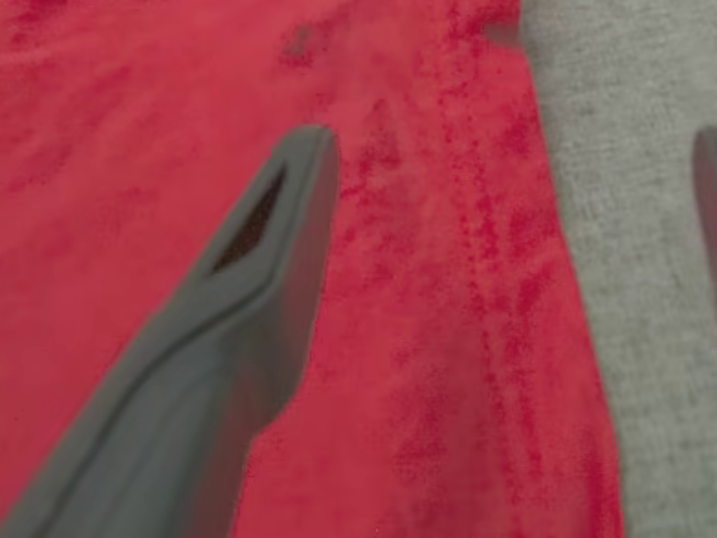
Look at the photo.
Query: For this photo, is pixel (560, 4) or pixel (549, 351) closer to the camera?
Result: pixel (549, 351)
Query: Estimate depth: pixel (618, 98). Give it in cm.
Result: 17
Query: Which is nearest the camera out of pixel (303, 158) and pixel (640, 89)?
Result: pixel (303, 158)
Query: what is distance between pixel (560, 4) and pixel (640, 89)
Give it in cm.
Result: 3
